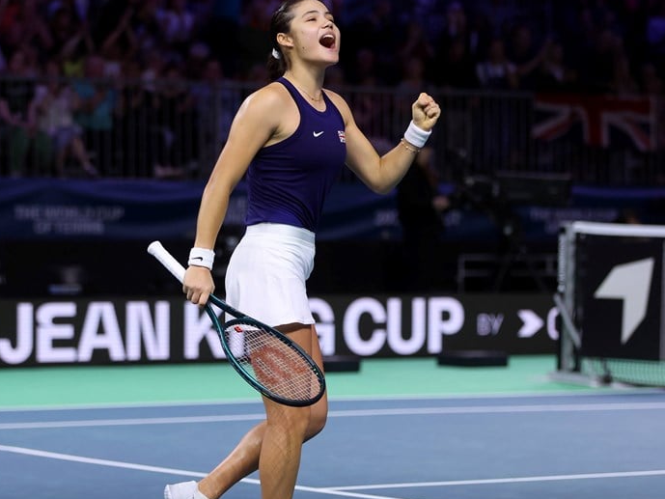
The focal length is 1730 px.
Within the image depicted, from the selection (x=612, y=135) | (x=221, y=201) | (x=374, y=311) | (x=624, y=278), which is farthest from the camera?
(x=612, y=135)

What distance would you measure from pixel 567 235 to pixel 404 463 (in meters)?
5.54

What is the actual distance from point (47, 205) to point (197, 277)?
1203 cm

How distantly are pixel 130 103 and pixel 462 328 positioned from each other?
431 cm

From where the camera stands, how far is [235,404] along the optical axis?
1297 cm

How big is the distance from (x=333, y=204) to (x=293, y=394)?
12.9m

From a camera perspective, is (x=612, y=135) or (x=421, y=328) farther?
(x=612, y=135)

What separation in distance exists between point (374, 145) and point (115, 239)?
321 centimetres

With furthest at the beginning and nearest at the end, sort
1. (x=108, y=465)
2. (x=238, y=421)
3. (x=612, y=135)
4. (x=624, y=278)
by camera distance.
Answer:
(x=612, y=135) → (x=624, y=278) → (x=238, y=421) → (x=108, y=465)

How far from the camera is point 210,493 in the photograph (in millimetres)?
6443

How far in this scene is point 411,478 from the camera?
8984mm

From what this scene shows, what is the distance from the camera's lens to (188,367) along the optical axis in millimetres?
16313

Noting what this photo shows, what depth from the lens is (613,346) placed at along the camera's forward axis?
1427 centimetres

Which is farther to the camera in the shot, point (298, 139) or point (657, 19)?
point (657, 19)

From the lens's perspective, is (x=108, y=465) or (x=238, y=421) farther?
(x=238, y=421)

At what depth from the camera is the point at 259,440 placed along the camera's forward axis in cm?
632

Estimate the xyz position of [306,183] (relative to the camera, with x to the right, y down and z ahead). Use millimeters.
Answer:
(-95, -238, 6283)

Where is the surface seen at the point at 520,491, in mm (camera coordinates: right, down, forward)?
(922, 1187, 8472)

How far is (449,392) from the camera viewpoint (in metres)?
14.1

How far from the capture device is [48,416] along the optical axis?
39.5ft

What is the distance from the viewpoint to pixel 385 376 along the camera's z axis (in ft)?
50.9

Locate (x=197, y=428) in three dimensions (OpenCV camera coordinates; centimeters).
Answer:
(-89, 117, 1131)

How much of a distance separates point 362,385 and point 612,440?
4.28m
